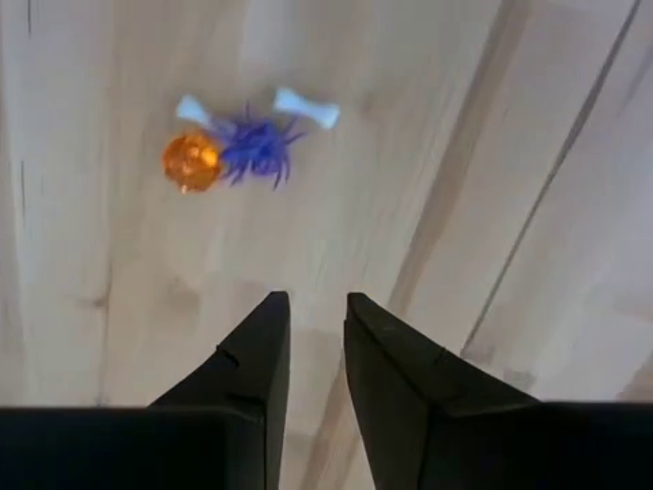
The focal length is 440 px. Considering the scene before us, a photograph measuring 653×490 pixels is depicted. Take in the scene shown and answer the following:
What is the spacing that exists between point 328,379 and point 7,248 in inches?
6.68

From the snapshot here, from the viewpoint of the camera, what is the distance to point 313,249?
198 mm

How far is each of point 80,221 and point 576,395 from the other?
25.9 cm

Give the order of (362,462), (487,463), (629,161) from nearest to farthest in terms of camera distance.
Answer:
(487,463)
(629,161)
(362,462)

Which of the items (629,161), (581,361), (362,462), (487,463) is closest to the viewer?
(487,463)

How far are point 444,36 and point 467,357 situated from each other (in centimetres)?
14.9

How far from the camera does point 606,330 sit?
22.1 cm

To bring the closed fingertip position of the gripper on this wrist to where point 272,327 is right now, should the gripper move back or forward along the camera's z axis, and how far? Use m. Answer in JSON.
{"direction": "back", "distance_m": 0.027}

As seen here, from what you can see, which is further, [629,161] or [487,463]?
[629,161]

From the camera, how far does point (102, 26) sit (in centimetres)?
15.4

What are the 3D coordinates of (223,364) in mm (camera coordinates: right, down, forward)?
(-16, 18, 67)

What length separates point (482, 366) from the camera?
0.754 ft

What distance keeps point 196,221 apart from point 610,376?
8.55 inches

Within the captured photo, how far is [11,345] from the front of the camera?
0.713 feet

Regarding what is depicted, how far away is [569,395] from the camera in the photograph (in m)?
0.239

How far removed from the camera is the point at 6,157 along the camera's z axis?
173mm

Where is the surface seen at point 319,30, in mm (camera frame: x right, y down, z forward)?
(-3, -77, 158)

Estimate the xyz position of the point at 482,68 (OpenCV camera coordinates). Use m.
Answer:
(0.056, -0.065, 0.167)

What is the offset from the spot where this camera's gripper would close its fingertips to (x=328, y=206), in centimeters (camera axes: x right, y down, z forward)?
(0.1, -3.4, 7.9)

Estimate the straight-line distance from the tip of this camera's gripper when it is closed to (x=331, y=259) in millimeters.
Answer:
91

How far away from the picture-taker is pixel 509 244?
19.9 cm

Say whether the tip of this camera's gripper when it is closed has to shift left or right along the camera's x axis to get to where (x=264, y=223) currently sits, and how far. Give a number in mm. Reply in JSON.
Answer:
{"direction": "left", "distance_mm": 27}

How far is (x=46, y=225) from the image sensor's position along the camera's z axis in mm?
188

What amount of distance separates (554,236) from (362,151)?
9.1 centimetres

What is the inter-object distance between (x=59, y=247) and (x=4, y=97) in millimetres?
67

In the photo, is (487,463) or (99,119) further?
(99,119)

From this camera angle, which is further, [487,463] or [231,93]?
[231,93]
